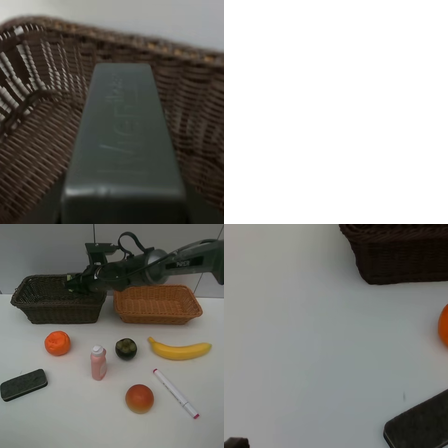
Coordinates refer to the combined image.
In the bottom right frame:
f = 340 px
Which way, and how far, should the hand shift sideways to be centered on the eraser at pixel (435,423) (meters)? For the eraser at pixel (435,423): 0.083m to the right.
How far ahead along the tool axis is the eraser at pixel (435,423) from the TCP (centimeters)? Approximately 22.0cm.
